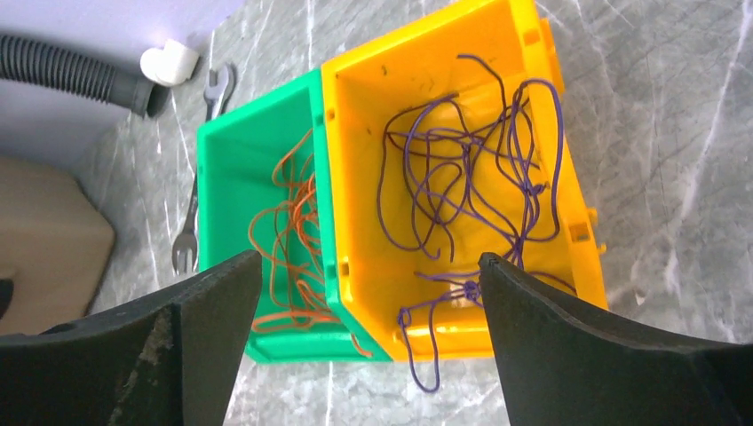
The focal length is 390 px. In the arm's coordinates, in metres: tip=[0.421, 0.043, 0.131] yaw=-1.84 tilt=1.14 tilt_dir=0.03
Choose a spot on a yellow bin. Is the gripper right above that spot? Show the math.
Yellow bin: pixel (393, 74)
Going straight down, the gripper lands at: (474, 268)
Offset right in the image ≈ -0.023 m
Offset up in the image ≈ 0.112 m
Image right, in the arm's axes = (cos(yaw), sin(yaw)) = (cos(-1.84), sin(-1.84)) = (-0.266, -0.964)
Image up, in the arm's axes = (-sin(yaw), cos(yaw)) = (0.964, -0.266)
Move = offset right * image right + offset up * image up = -0.023 * (-0.266, -0.964) + 0.112 * (0.964, -0.266) = (0.114, -0.008) m
Goal = tip + move = (0.421, 0.043) + (0.114, -0.008) = (0.535, 0.035) m
Length of the move = sqrt(0.114^2 + (-0.008)^2) = 0.114 m
Lined up (within 0.02 m)? 0.114 >= 0.02, so no
